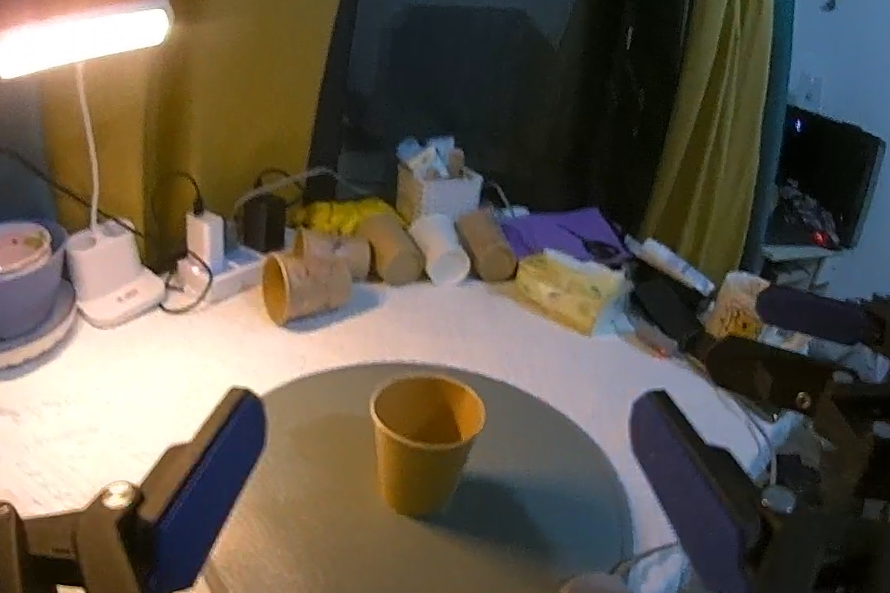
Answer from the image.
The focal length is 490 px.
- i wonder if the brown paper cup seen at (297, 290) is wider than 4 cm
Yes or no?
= yes
